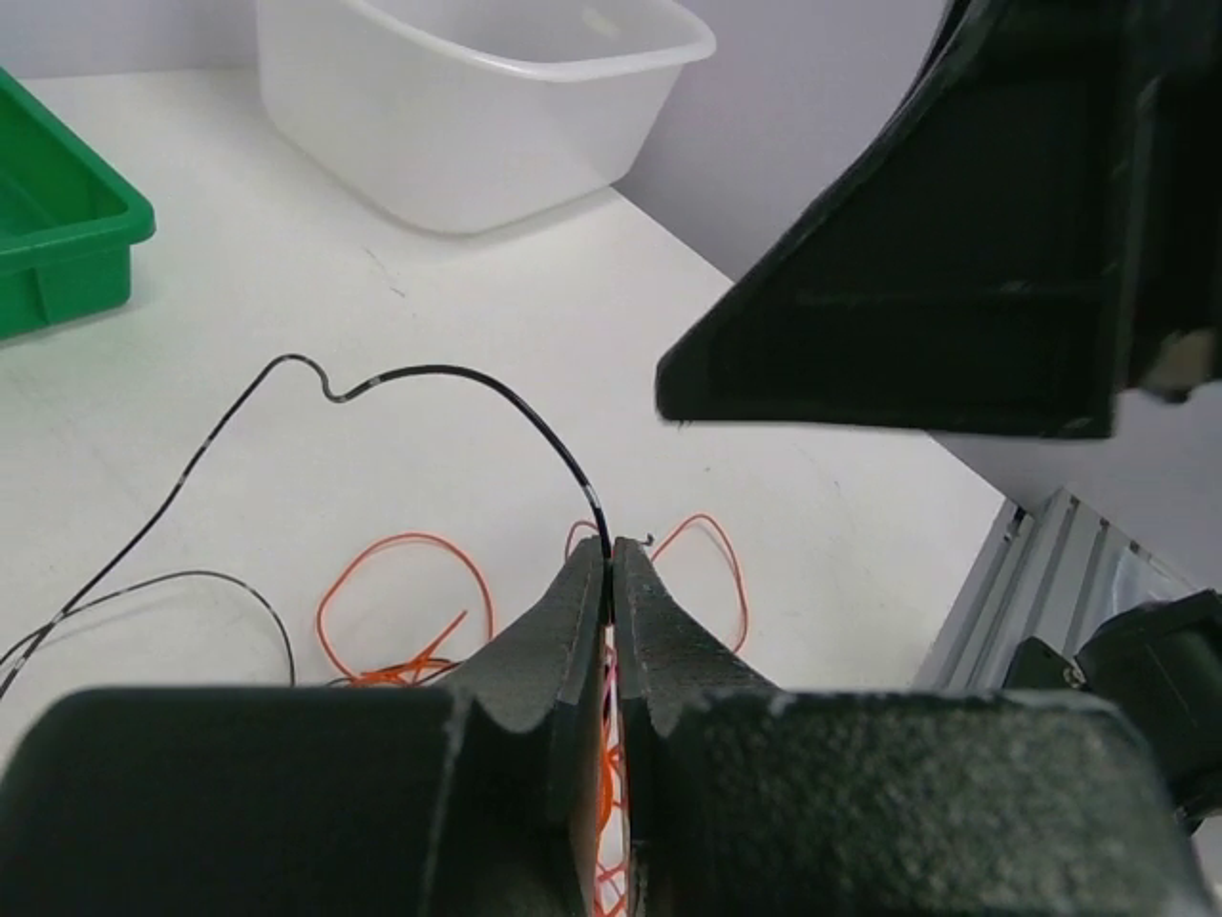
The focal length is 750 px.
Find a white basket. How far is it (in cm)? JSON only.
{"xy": [472, 115], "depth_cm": 48.2}
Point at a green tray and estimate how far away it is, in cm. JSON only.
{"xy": [44, 243], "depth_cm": 35.7}
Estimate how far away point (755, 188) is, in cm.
69.8
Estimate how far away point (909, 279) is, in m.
0.123
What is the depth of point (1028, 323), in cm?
11.8
